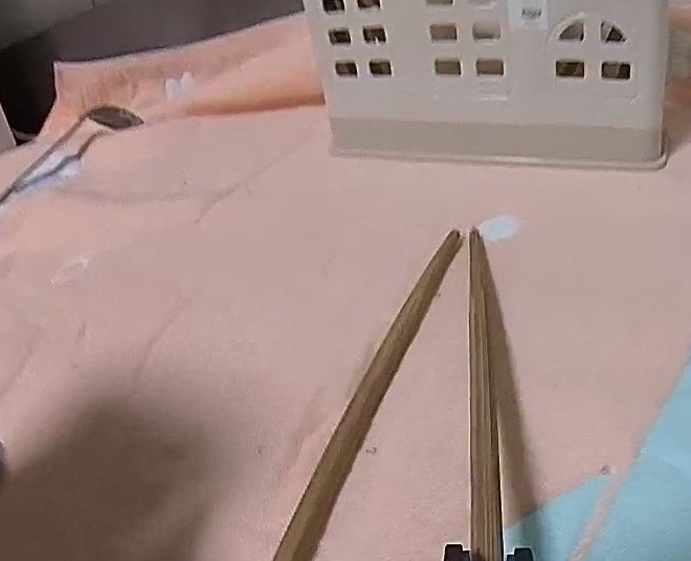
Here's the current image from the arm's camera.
Give me the depth of point 398,34.
1) 31.8 centimeters
2) 20.5 centimeters
1
camera to point 468,296 distance pls
1) 5.6 centimeters
2) 48.5 centimeters
3) 11.5 centimeters
4) 23.6 centimeters
4
Please compare point 327,537 and point 263,18 and say which is nearer to the camera.
1) point 263,18
2) point 327,537
2
Estimate the camera's range to point 107,553.
1) 78.0 centimeters
2) 17.6 centimeters
3) 37.1 centimeters
4) 8.4 centimeters
2
